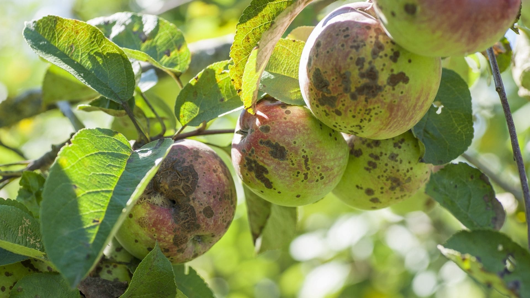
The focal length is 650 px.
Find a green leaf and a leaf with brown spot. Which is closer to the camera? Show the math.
Green leaf: at (93, 196), depth ≈ 29.6 cm
Leaf with brown spot: at (148, 40), depth ≈ 42.0 cm
Compare the depths: 29.6 < 42.0
Answer: green leaf
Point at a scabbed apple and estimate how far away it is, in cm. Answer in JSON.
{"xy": [182, 205], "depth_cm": 35.1}
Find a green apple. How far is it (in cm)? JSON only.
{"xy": [288, 154], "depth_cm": 34.5}
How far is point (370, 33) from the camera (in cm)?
30.8
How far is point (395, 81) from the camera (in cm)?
31.0
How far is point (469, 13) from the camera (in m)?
0.28
